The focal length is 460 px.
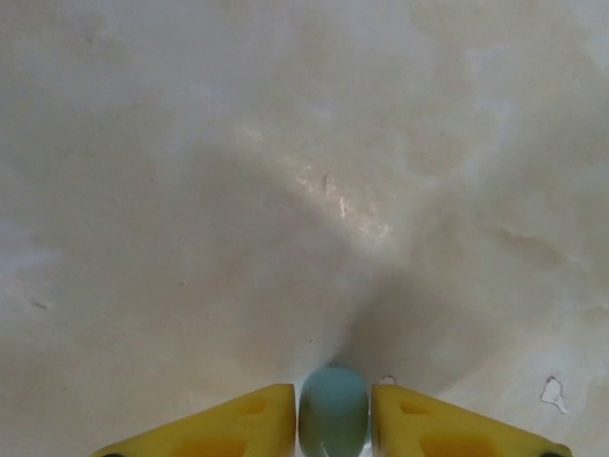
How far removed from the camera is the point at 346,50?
0.255 ft

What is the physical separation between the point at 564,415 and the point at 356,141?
10.5cm

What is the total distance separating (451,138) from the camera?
0.088 m

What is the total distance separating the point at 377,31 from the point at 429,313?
0.059 metres

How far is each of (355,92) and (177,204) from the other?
36mm

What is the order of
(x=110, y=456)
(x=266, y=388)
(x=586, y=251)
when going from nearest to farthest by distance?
(x=110, y=456) < (x=266, y=388) < (x=586, y=251)

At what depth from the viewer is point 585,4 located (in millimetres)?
86

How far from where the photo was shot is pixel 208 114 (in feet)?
0.248

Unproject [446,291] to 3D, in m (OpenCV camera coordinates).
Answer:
(0.032, 0.014, 0.100)

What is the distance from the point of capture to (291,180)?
8.3 centimetres

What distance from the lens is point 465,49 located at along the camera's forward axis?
83mm

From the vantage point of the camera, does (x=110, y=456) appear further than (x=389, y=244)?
No

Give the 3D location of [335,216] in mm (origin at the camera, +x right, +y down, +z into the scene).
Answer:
(6, -2, 87)

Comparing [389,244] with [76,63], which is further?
[389,244]

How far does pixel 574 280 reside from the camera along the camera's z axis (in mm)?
109

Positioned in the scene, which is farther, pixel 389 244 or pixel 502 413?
pixel 502 413

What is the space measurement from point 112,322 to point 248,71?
5.0 centimetres

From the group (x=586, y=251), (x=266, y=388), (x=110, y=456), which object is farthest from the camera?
(x=586, y=251)

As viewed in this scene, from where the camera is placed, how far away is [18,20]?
66 mm

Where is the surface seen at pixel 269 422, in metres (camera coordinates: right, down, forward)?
(-0.006, 0.031, 0.073)

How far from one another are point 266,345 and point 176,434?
0.087ft

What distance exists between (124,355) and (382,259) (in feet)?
0.173

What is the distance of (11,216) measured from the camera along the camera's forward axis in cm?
7.4
